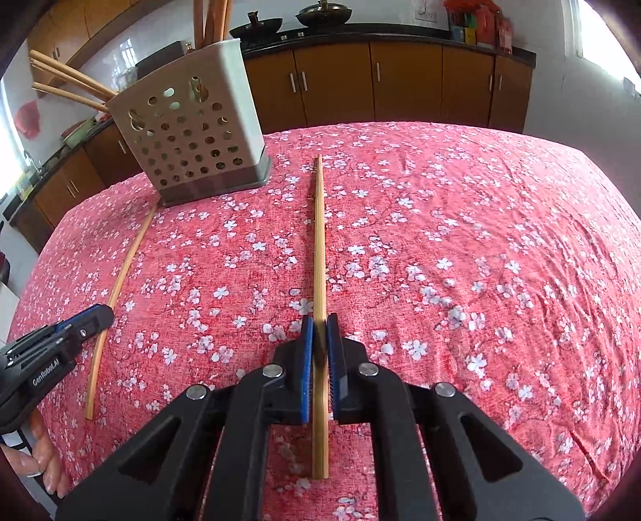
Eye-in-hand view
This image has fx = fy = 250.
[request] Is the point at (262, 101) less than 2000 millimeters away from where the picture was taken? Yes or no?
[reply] Yes.
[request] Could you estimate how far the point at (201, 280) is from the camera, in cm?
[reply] It's about 16.5 centimeters away.
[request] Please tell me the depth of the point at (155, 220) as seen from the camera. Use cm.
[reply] The camera is 22.9 centimeters from the point at (155, 220).
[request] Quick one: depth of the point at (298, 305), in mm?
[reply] It's about 143 millimeters away.
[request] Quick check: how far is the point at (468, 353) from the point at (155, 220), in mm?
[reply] Roughly 303 millimeters in a straight line.
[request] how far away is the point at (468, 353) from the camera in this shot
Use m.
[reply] 0.108 meters.
